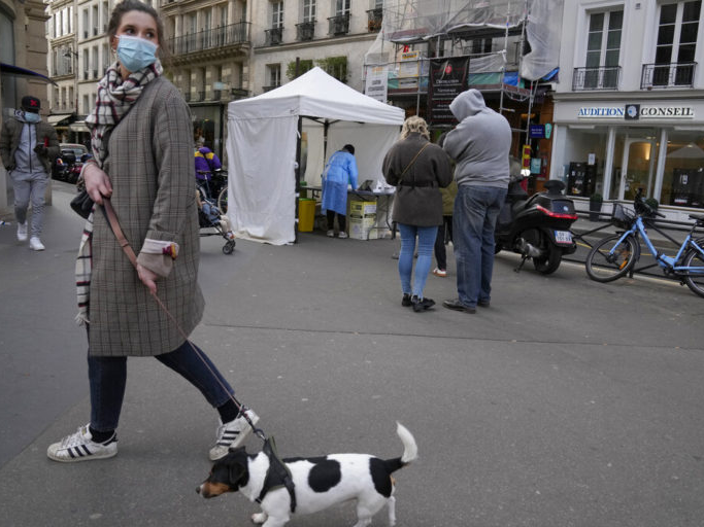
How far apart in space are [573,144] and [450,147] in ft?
52.5

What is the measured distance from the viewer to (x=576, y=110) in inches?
771

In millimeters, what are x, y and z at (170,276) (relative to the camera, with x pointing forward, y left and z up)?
(2610, 754, -53)

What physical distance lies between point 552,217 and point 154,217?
626cm

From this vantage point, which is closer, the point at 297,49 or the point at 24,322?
the point at 24,322

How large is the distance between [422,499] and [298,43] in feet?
98.5

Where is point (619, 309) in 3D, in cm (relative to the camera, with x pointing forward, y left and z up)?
(629, -274, -47)

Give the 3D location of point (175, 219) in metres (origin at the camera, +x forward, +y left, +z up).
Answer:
(2.46, 0.69, 0.17)

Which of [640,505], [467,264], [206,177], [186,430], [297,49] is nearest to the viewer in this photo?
[640,505]

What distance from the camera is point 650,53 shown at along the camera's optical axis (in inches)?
714

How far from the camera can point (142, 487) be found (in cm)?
264

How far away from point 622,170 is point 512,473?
61.2 feet

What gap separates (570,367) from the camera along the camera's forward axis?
4.34m

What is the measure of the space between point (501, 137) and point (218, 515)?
4.38 metres

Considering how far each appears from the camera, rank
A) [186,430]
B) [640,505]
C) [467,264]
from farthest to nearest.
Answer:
[467,264]
[186,430]
[640,505]

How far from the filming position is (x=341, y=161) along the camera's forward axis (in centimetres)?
1099

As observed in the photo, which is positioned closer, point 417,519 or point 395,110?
point 417,519

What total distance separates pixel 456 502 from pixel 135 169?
1.88m

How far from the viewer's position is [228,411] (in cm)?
289

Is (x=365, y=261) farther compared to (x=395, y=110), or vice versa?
(x=395, y=110)

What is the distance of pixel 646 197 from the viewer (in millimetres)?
18727

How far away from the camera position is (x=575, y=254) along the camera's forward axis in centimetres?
1016

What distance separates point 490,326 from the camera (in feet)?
17.7
